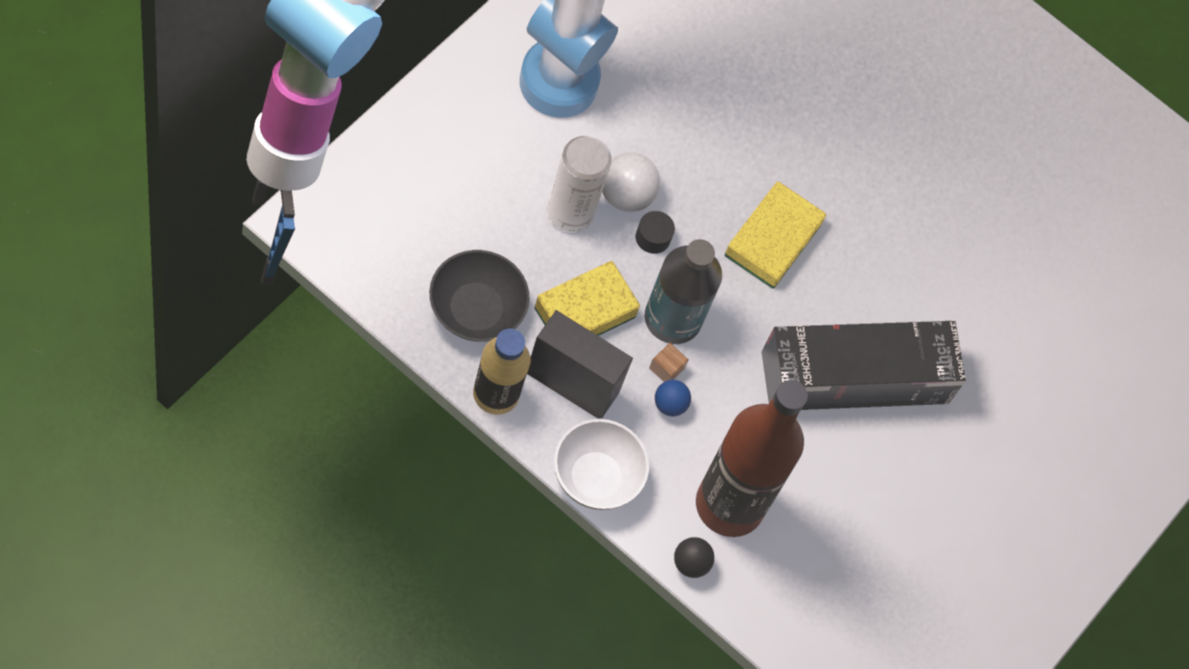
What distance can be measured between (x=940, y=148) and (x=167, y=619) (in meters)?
1.180

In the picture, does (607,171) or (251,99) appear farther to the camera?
(251,99)

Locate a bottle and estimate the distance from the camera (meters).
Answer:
[752,463], 2.418 meters

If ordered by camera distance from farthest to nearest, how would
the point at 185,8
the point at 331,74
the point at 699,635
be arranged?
the point at 699,635, the point at 185,8, the point at 331,74

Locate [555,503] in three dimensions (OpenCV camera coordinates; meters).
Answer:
(-0.041, 0.179, 2.603)

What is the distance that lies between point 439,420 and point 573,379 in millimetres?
811

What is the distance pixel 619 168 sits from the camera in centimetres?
268.3

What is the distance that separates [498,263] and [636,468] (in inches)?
10.72

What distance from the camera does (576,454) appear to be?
2.596 meters

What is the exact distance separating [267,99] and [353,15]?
0.467 ft

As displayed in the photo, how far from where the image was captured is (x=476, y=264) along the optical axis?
265.9cm

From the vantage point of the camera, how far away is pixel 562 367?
2570 mm

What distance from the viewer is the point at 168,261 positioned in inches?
114.79

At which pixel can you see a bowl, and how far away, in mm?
(479, 295), 2660 mm

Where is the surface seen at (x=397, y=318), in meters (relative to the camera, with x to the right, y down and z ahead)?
(-0.212, -0.017, 2.639)

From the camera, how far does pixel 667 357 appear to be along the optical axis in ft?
8.646

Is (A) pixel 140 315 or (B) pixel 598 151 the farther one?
(A) pixel 140 315

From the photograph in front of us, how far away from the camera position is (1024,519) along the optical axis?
2650 mm

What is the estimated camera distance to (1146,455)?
2.703 metres
